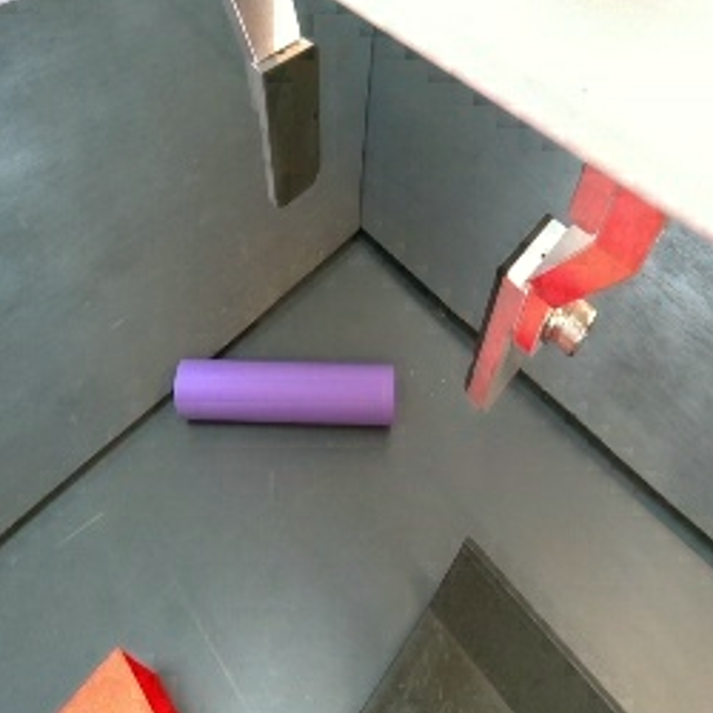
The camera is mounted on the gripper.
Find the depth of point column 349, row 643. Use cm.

~25.7 centimetres

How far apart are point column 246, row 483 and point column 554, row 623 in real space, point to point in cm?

~20.4 centimetres

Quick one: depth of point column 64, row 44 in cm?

~28.2 centimetres

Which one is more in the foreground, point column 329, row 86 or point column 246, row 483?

Point column 246, row 483

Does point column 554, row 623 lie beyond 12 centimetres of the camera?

Yep

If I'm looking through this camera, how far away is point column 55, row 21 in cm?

~28.0 centimetres

